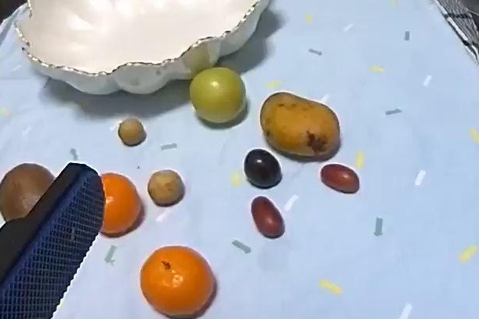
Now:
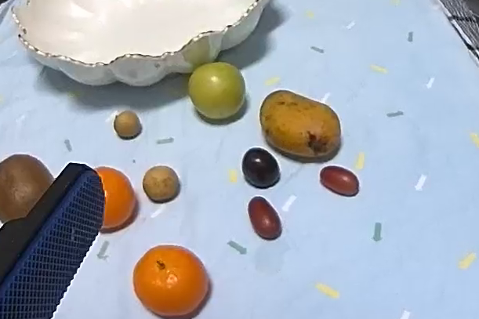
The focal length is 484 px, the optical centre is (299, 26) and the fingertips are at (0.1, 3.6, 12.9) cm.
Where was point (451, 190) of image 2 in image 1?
[452, 186]
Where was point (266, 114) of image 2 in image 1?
[266, 117]
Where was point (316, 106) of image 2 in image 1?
[315, 106]
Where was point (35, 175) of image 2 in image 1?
[41, 182]
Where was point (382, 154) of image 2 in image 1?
[382, 152]
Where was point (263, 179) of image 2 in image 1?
[265, 179]
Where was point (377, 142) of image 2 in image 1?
[378, 140]
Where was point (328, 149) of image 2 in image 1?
[328, 148]
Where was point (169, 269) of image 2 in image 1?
[174, 269]
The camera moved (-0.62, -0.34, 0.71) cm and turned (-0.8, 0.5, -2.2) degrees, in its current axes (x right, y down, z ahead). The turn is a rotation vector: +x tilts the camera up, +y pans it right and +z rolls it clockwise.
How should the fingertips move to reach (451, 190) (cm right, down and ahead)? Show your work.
Match in image 1: (452, 186)
Lens distortion: too large to triangulate
Estimated depth ≈ 32.4 cm
Right of the camera ≈ 11.0 cm
Down from the camera ≈ 11.9 cm
Offset = (right, down, depth) - fingertips = (11.0, 11.9, 32.4) - (0.1, 3.6, 12.9) = (10.9, 8.3, 19.5) cm
Is that point where the fingertips would close? no
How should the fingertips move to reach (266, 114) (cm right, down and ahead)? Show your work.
Match in image 1: (266, 117)
Lens distortion: small
Corrected for the turn = (266, 117) rotated by (0.8, -0.5, 2.2) degrees = (259, 109)
Shift in x = 259 - 266 = -7 px, too small to triangulate
Estimated depth ≈ 36.8 cm
Right of the camera = (x - centre x) · depth / focal length = (266 - 299) · 36.8 / 484 = -2.5 cm
Down from the camera = (y - centre y) · depth / focal length = (114 - 26) · 36.8 / 484 = 6.7 cm
Offset = (right, down, depth) - fingertips = (-2.5, 6.7, 36.8) - (0.1, 3.6, 12.9) = (-2.6, 3.1, 23.9) cm
Is that point where the fingertips would close? no
